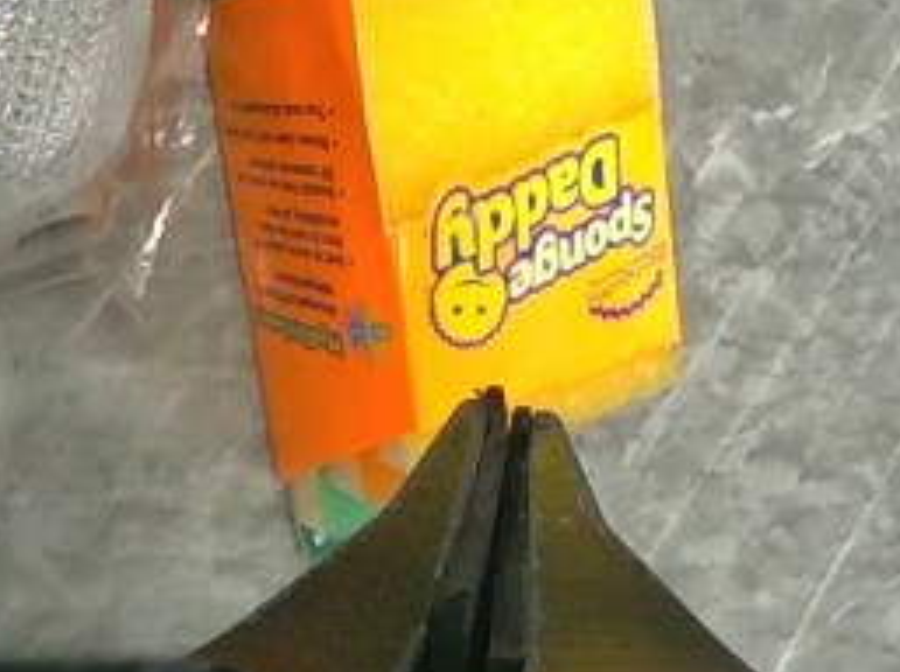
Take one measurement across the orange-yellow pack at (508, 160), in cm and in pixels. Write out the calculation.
Real span ≈ 9.5 cm
Edges: (227, 197), (668, 140)
Span in the image = √((668 - 227)² + (197 - 140)²) = 445 px
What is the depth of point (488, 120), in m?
0.263
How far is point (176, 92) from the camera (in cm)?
28.6
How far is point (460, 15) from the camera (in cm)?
25.6
